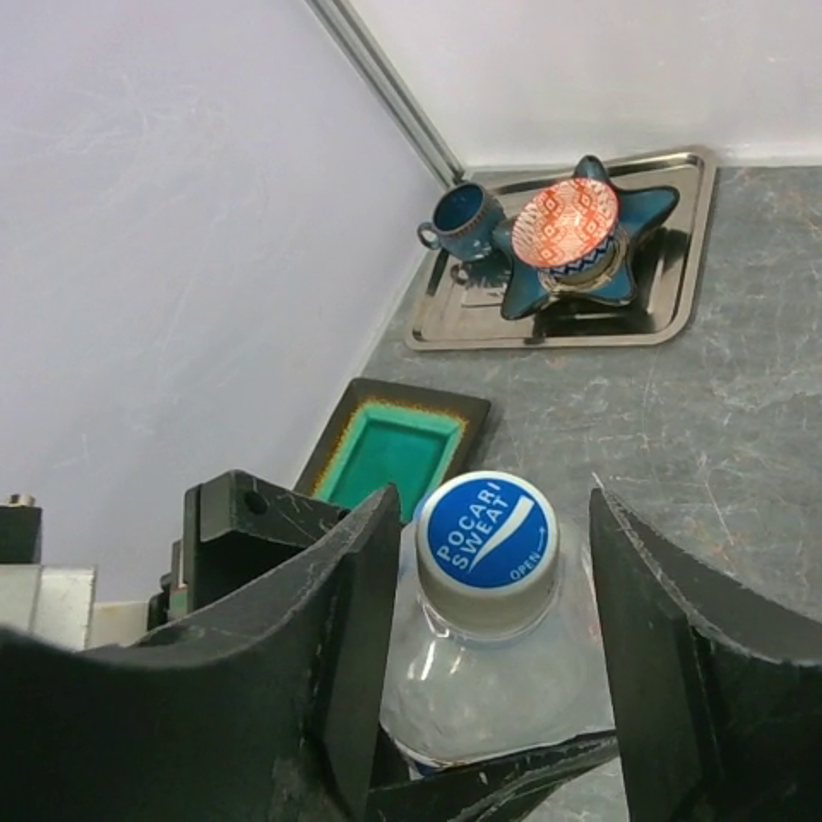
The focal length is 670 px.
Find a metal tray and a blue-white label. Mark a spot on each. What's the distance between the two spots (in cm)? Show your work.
Metal tray: pixel (456, 315), depth ≈ 80.0 cm
Blue-white label: pixel (490, 526), depth ≈ 14.1 cm
Offset across the image ≈ 14.9 cm
Depth offset = 80.0 - 14.1 = 65.9 cm
Distance = √(offset across the image² + depth offset²) = √(14.9² + 65.9²) = 67.6 cm
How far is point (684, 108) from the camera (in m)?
0.710
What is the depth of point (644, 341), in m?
0.651
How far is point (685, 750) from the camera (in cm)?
7.4
